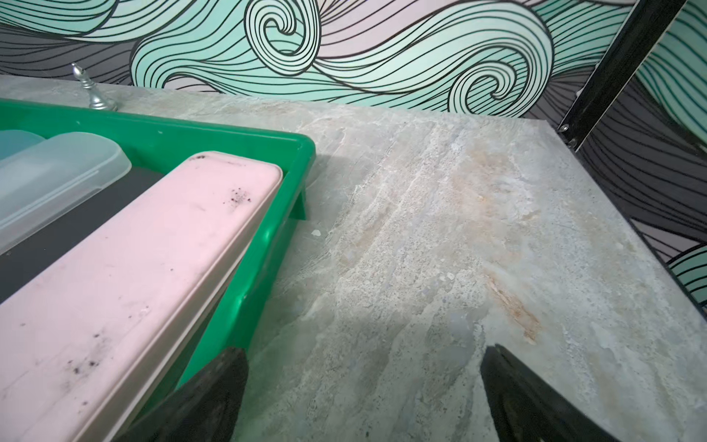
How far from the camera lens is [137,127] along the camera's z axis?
0.733 ft

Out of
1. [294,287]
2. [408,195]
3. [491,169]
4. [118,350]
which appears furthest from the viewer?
[491,169]

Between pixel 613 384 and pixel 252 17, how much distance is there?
53.1cm

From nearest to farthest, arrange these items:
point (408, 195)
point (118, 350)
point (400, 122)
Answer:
point (118, 350) < point (408, 195) < point (400, 122)

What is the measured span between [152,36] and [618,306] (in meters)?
0.645

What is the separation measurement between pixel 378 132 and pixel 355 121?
4.0 centimetres

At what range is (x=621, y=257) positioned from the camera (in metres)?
0.221

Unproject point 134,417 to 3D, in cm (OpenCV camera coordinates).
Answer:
(-9.8, 8.1, 10.9)

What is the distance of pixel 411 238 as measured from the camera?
224 millimetres

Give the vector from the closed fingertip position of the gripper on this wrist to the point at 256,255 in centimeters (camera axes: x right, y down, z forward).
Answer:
(-5.6, -3.2, 4.1)

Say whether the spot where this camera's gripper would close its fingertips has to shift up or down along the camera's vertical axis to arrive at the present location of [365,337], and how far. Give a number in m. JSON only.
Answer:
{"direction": "down", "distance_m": 0.025}

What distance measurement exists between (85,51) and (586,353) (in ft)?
2.410

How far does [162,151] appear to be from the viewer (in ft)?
0.761

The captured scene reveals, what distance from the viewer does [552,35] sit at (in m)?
0.340

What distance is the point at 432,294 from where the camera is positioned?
191mm

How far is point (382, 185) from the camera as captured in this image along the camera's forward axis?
0.269 meters

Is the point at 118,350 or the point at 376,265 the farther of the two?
the point at 376,265

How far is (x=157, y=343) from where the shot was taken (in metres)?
0.114

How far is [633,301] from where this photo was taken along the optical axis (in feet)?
0.634

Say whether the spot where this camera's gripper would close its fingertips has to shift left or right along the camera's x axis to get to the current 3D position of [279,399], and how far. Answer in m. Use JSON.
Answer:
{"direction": "left", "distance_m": 0.047}

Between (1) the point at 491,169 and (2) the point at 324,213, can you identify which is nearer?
(2) the point at 324,213

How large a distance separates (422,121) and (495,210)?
0.581 feet

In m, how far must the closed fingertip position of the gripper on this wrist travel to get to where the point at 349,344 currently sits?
0.077

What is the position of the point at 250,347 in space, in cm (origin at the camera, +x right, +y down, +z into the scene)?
(-7.0, 7.9, 16.2)

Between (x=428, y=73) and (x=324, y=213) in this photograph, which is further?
(x=428, y=73)

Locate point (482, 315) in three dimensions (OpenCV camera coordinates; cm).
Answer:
(9.1, 6.6, 18.2)

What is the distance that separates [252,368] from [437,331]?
0.124 metres
